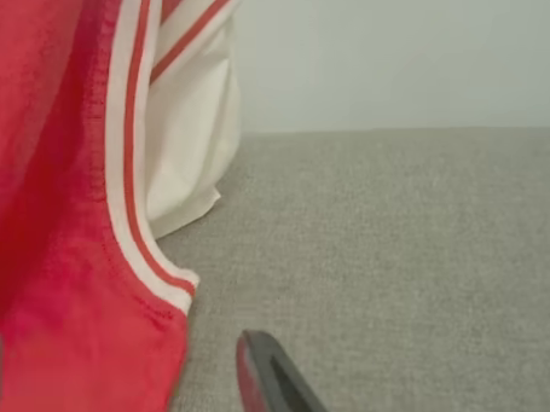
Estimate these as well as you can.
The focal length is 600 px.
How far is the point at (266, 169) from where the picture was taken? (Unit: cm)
The point at (266, 169) is at a depth of 29.8 cm.
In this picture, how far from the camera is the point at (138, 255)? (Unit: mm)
Relative to the camera, the point at (138, 255) sits at a depth of 202 mm.
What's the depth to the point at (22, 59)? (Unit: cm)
Measured from the camera, the point at (22, 59) is 18.9 cm away.
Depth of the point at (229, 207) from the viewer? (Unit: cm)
Measured from the camera, the point at (229, 207) is 26.4 cm away.
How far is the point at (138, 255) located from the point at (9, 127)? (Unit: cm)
The point at (138, 255) and the point at (9, 127) sit about 5.9 cm from each other.
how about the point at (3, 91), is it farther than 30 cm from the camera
Nope.
